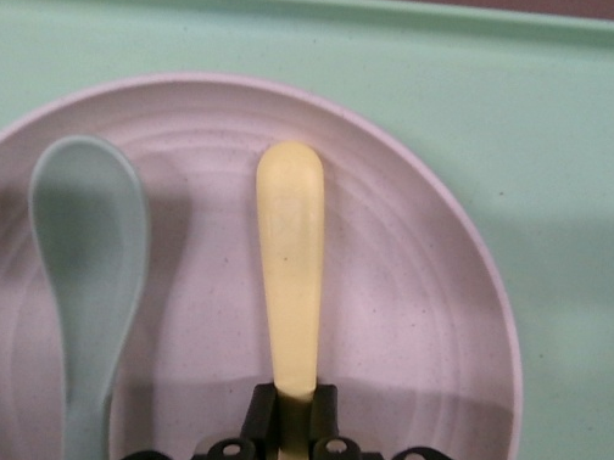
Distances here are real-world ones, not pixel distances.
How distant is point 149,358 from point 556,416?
0.15 metres

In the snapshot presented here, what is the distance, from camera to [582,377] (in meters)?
0.16

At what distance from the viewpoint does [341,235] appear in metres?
0.16

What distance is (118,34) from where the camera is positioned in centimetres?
16.4

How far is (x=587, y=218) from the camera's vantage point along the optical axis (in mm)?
163

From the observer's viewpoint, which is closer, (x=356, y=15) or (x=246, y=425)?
(x=246, y=425)

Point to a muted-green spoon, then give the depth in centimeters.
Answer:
(87,250), 15.3 centimeters

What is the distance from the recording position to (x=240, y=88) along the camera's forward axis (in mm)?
140

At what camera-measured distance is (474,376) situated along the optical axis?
0.504 feet

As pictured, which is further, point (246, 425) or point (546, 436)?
point (546, 436)

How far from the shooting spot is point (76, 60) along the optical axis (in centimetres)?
16.4

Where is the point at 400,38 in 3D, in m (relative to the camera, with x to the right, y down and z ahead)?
(0.032, -0.066, 0.163)

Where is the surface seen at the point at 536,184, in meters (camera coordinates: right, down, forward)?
(0.081, -0.016, 0.163)

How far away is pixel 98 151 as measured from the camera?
14.4 centimetres

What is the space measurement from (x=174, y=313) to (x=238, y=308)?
2.2cm

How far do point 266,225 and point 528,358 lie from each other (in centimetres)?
10.5

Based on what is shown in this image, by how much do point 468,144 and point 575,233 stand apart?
0.05 metres
